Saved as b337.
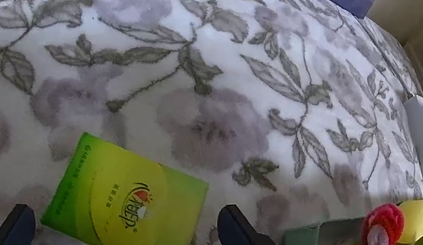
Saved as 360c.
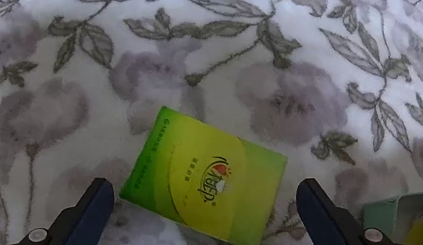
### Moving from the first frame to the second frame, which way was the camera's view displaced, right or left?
Left

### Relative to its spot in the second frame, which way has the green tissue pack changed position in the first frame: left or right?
Left

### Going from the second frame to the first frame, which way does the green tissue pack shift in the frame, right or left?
Left

